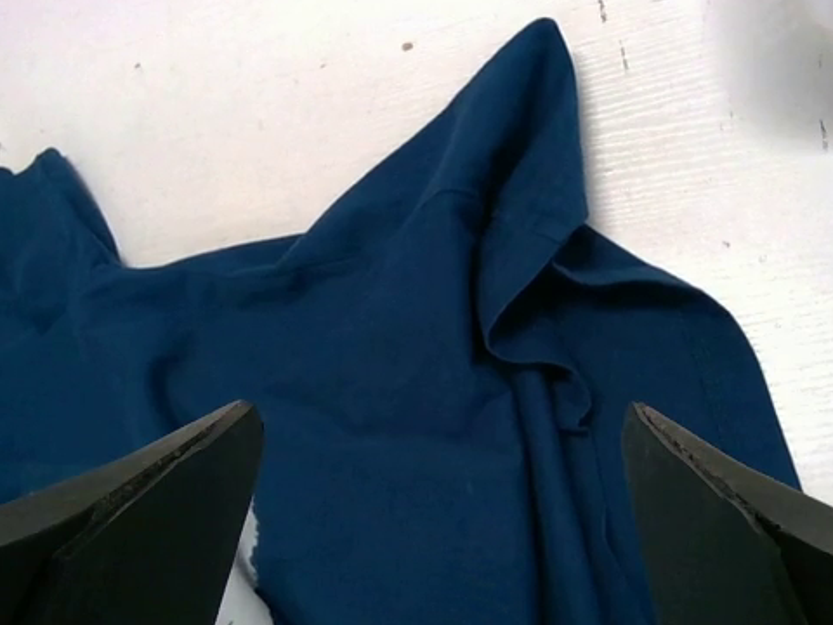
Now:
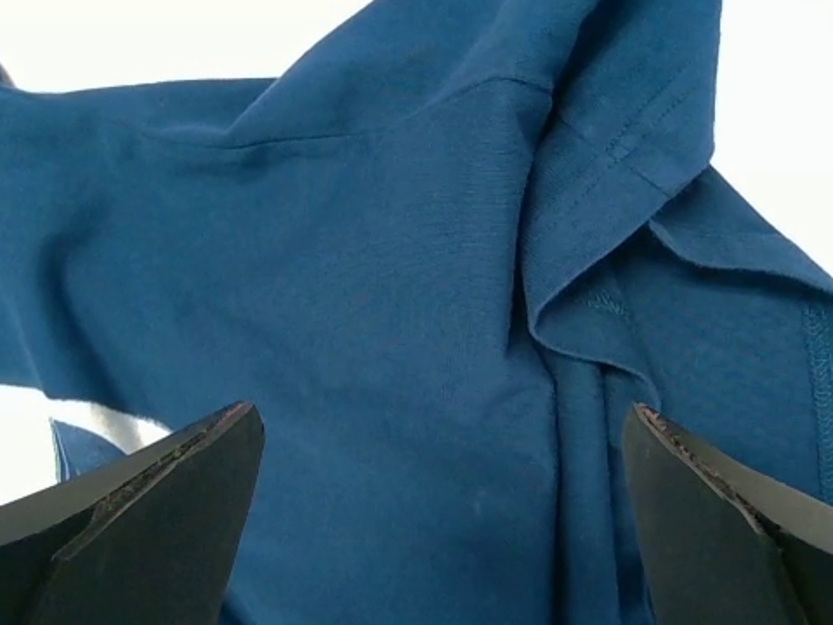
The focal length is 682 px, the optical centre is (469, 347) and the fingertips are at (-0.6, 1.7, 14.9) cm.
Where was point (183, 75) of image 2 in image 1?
[247, 241]
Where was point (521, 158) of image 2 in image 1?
[464, 240]
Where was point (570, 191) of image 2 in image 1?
[500, 255]
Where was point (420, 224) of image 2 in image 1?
[407, 299]
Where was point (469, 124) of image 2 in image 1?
[429, 226]
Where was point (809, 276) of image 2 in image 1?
[665, 281]
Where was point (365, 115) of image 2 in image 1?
[368, 242]
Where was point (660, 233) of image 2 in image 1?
[565, 272]
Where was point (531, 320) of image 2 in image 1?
[486, 341]
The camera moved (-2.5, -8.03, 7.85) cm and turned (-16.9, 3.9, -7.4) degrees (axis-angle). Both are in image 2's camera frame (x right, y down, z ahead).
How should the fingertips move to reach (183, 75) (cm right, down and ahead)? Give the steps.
In image 1: (247, 241)
Lens distortion: small
With the camera's turn undone = (247, 241) rotated by (16.9, -3.9, 7.4) degrees = (199, -24)
Parallax in y = -24 - 75 = -99 px
Pixels from centre = -24 - 347 = -371 px
Depth = (focal length * move down - pixels from centre * move ahead) / parallax = (682 * (-8.03) - (-371) * 7.85) / (-99) = (-5476.46 - (-2912.35)) / (-99) = -2564.11 / (-99) = 25.9 cm
Right of the camera ~ -11.0 cm
Down from the camera ~ -10.5 cm
Offset = (right, down, depth) - fingertips = (-11.0, -10.5, 25.9) - (-0.6, 1.7, 14.9) = (-10.4, -12.2, 11.0) cm
Between the fingers? no
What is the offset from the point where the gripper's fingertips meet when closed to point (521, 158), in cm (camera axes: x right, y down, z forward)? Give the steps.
In image 1: (464, 240)
Lens distortion: small
With the camera's turn undone = (464, 240) rotated by (16.9, -3.9, 7.4) degrees = (444, 14)
Parallax in y = 14 - 158 = -144 px
Pixels from centre = 14 - 347 = -333 px
Depth = (focal length * move down - pixels from centre * move ahead) / parallax = (682 * (-8.03) - (-333) * 7.85) / (-144) = (-5476.46 - (-2614.05)) / (-144) = -2862.41 / (-144) = 19.9 cm
Right of the camera = (x - centre x) * depth / focal length = (521 - 469) * 19.9 / 682 = 1.5 cm
Down from the camera = (y - centre y) * depth / focal length = (158 - 347) * 19.9 / 682 = -5.5 cm
Offset = (right, down, depth) - fingertips = (1.5, -5.5, 19.9) - (-0.6, 1.7, 14.9) = (2.1, -7.2, 5.0) cm
Between the fingers? no
